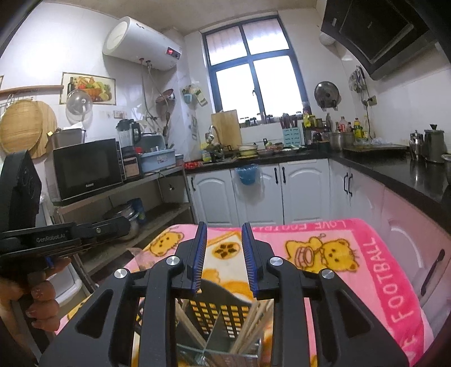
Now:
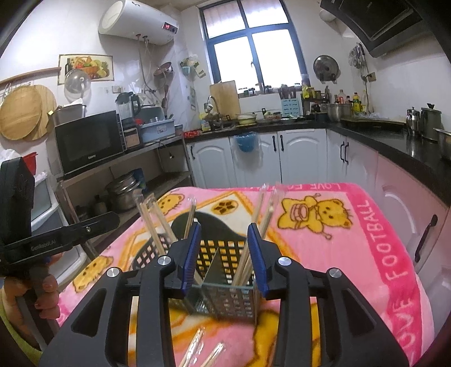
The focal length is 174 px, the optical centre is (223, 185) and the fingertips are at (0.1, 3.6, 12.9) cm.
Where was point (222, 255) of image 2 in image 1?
[224, 317]
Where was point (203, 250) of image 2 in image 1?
[204, 310]
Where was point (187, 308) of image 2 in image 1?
[187, 360]
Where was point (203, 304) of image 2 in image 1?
[205, 357]
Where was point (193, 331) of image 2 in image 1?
out of view
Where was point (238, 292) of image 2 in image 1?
[242, 358]
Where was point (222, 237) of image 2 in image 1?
[224, 301]
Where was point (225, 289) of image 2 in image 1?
[228, 355]
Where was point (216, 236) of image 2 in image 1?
[218, 301]
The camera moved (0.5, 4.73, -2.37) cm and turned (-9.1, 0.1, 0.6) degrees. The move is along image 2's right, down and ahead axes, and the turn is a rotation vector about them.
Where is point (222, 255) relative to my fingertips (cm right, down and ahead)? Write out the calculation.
Match in image 1: (224, 317)
Lens distortion: too large to triangulate
Estimated depth ≈ 24.3 cm
Right of the camera ≈ -0.2 cm
Down from the camera ≈ 10.5 cm
From the fingertips = (right, down, depth) - fingertips = (-0.2, 10.5, 24.3) - (0.1, 3.6, 12.9) = (-0.3, 6.9, 11.4) cm
Between the fingers? no
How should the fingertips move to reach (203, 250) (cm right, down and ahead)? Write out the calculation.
Match in image 1: (204, 310)
Lens distortion: too large to triangulate
Estimated depth ≈ 25.0 cm
Right of the camera ≈ -3.1 cm
Down from the camera ≈ 9.9 cm
From the fingertips = (right, down, depth) - fingertips = (-3.1, 9.9, 25.0) - (0.1, 3.6, 12.9) = (-3.2, 6.3, 12.1) cm
Between the fingers? no
